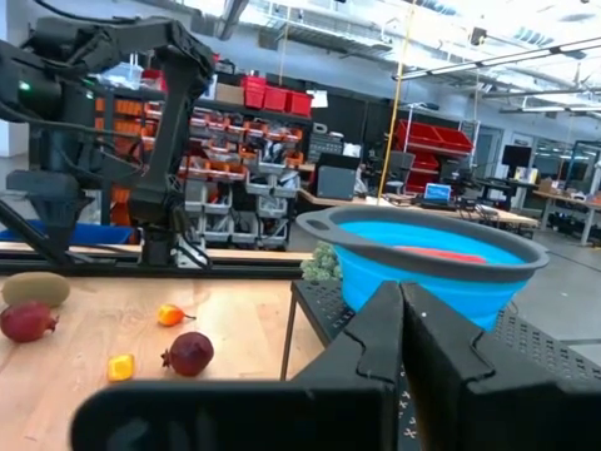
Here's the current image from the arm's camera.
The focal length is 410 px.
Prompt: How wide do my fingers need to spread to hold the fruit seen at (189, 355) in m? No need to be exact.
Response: About 0.05 m, judging by the image.

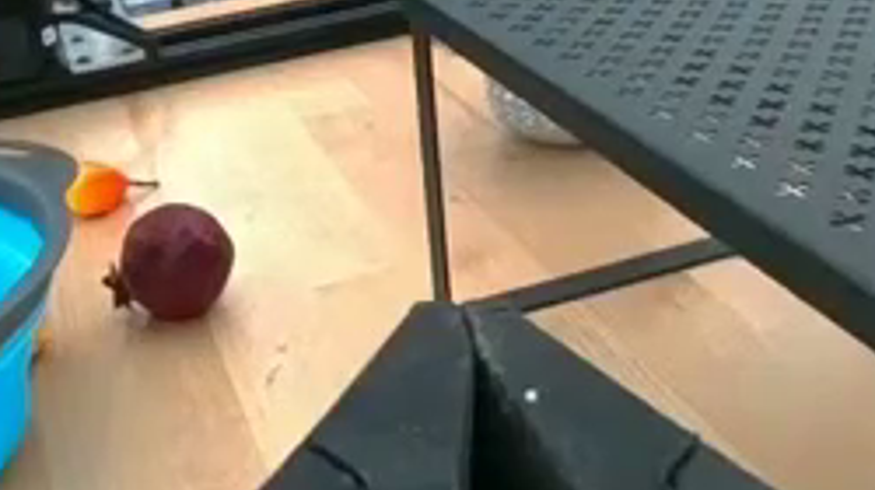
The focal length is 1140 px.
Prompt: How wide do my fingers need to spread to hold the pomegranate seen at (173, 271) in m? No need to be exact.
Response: About 0.04 m, judging by the image.

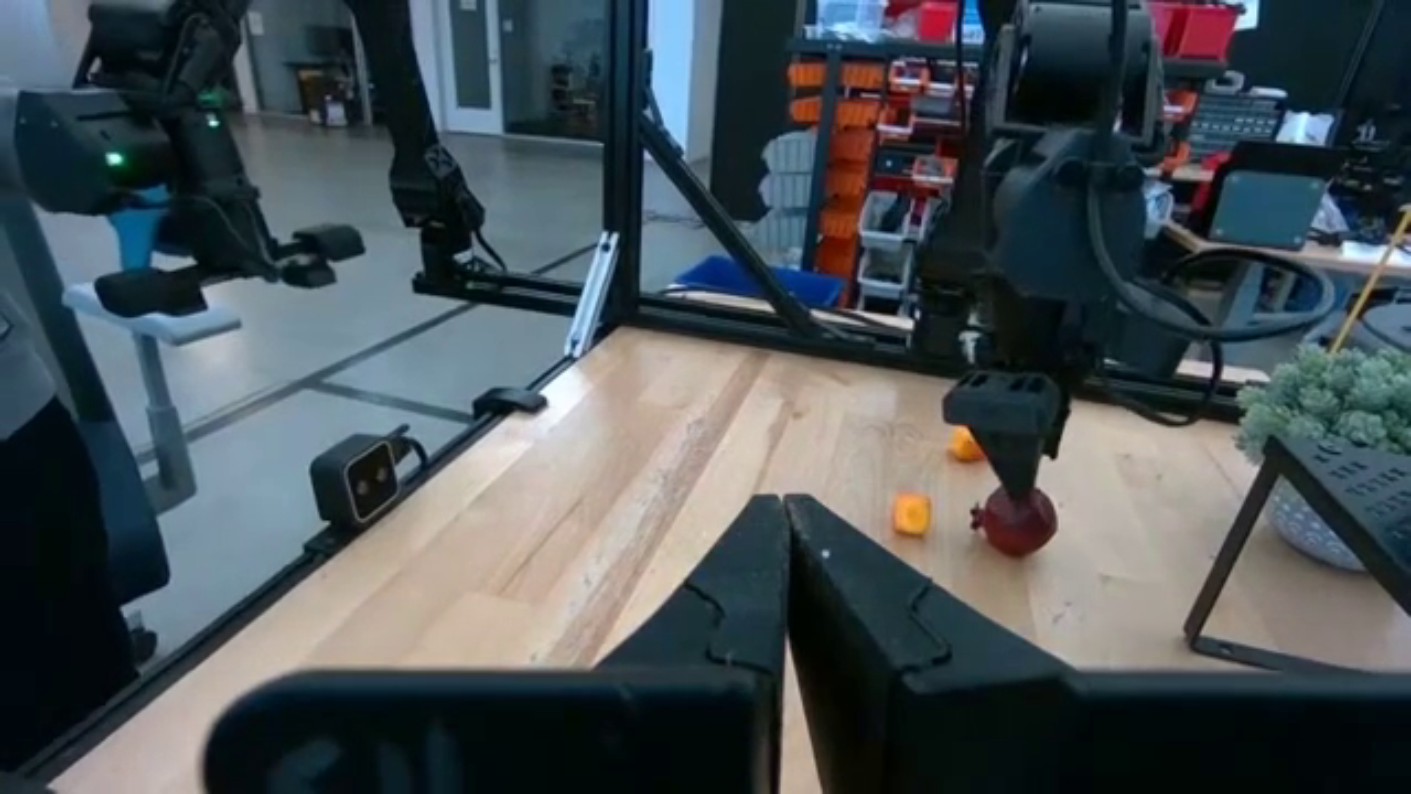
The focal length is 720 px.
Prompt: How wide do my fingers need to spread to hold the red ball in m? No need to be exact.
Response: About 0.05 m, judging by the image.

